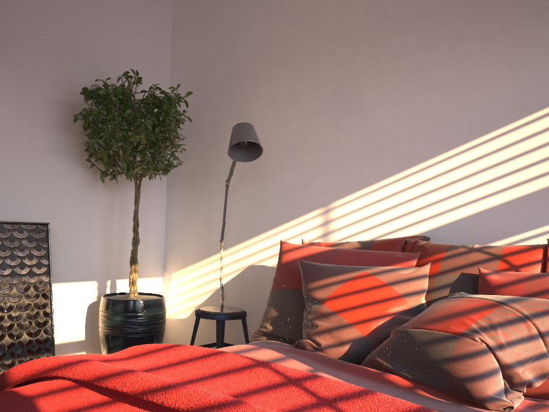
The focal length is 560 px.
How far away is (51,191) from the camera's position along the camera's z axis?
366 centimetres

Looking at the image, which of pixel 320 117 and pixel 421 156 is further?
pixel 320 117

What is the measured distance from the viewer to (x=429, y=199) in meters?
3.06

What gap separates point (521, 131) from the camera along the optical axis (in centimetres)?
279

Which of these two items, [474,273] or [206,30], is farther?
[206,30]

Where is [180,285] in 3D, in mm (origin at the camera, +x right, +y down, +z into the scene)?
(-722, 605, 4264)

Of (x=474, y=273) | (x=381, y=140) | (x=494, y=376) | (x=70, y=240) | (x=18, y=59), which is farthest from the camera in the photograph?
(x=70, y=240)

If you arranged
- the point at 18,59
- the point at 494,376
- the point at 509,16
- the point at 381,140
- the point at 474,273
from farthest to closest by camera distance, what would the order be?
the point at 18,59, the point at 381,140, the point at 509,16, the point at 474,273, the point at 494,376

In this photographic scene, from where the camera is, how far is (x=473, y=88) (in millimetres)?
2952

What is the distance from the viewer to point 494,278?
2330 millimetres

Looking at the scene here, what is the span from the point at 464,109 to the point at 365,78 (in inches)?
25.0

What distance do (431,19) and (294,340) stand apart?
73.6 inches

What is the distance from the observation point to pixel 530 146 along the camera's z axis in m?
2.76

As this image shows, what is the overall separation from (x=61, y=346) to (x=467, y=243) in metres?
2.66

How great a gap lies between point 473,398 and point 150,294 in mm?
2669

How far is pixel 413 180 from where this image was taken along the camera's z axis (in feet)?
10.2

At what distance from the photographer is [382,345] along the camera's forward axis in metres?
2.11

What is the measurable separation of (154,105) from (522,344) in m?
2.66

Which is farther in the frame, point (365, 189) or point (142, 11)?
point (142, 11)

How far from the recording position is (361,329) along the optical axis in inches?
89.8

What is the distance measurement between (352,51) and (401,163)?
76 cm

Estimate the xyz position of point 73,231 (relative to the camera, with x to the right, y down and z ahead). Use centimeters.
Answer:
(-136, 17, 378)

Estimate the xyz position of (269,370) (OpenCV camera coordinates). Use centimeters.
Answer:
(-1, 47, 159)
